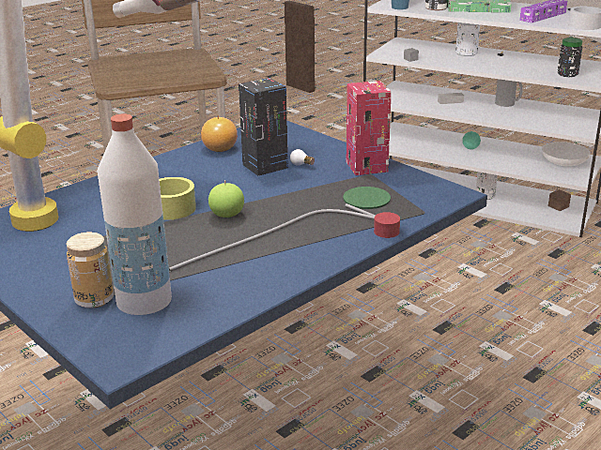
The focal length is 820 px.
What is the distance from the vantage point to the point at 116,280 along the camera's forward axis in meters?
1.268

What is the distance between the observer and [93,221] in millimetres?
1565

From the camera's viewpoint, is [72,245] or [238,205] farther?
[238,205]

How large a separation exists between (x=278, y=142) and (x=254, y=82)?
0.442 feet

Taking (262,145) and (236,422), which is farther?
(236,422)

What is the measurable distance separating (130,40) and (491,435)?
3714 mm

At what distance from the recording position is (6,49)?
139.7cm

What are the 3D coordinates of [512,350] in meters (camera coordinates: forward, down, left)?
(2.174, 0.332, -0.561)

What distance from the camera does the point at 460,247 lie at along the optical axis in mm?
2657

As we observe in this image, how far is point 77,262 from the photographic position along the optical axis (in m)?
1.255

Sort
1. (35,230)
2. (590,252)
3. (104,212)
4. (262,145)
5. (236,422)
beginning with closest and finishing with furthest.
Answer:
(104,212), (35,230), (262,145), (236,422), (590,252)

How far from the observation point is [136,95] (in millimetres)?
2698

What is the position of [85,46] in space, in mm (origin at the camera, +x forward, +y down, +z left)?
(4821, -1051, 1261)

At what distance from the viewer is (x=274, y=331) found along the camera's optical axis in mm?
2265

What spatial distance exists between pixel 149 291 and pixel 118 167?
0.209 meters

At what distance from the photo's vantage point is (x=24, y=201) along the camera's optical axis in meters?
1.520

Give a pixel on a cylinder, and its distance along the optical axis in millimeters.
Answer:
[387,225], 1479 millimeters

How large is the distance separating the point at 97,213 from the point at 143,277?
391 millimetres
